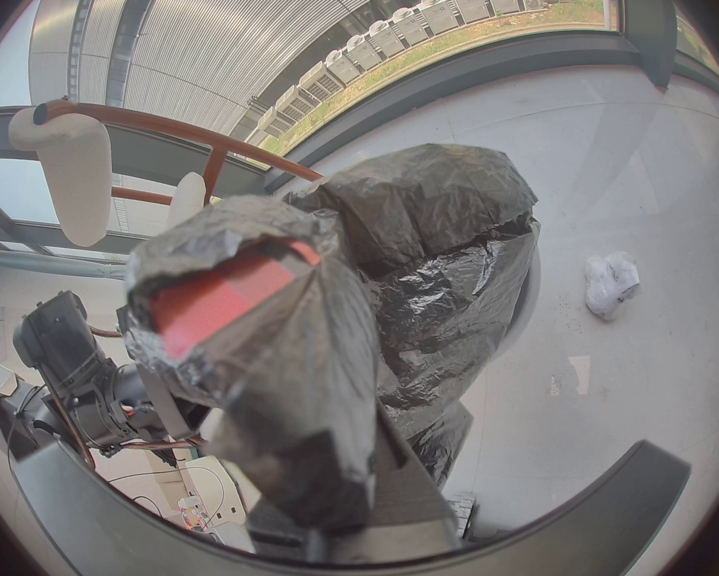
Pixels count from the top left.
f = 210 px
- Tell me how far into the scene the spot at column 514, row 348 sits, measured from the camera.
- I'd say 353 millimetres.
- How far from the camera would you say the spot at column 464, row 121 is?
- Looks like 398 millimetres.
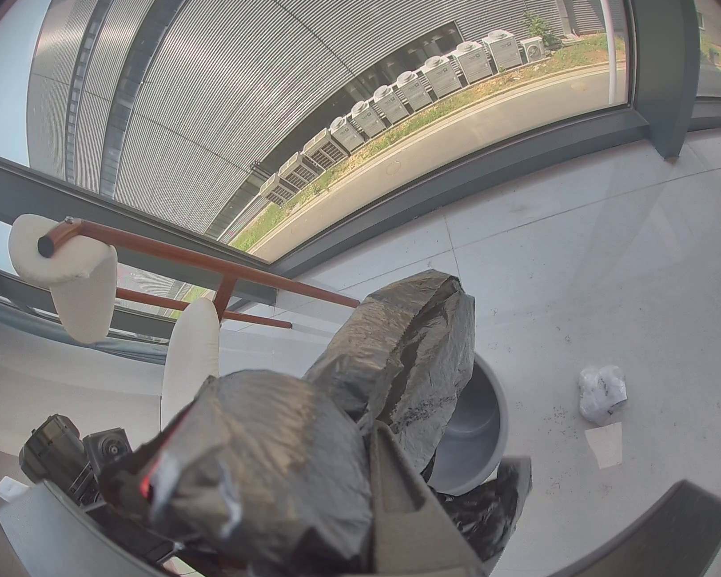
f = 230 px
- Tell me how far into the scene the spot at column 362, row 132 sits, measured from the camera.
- I'd say 533 millimetres.
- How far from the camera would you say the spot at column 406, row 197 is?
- Looks like 640 millimetres.
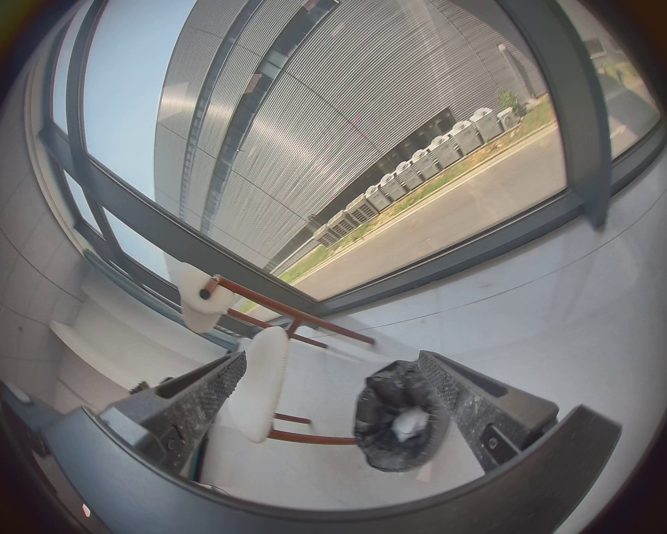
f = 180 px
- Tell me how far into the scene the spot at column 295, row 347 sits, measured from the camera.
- I'd say 1264 millimetres.
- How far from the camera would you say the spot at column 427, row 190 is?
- Looks like 500 millimetres.
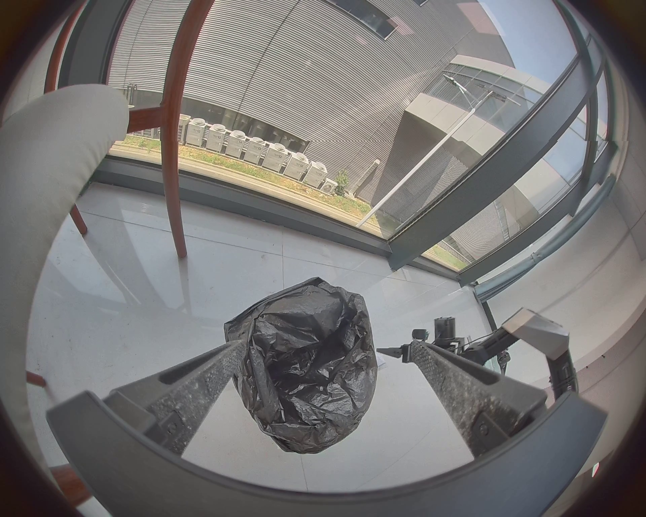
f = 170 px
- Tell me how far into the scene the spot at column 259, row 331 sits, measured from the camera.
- I'd say 210 millimetres.
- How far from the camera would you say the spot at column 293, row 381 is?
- Looks like 243 millimetres.
